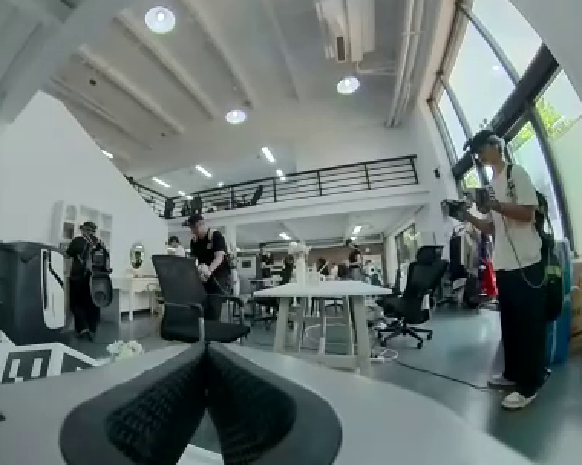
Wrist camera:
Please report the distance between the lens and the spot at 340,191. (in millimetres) 5881 millimetres.
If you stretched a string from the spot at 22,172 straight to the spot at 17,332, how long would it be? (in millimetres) 2080 millimetres.
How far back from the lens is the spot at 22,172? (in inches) 60.5 inches.
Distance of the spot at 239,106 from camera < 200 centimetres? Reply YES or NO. NO.
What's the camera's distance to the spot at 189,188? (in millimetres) 7233 millimetres.
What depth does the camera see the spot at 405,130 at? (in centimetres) 593.3 centimetres.
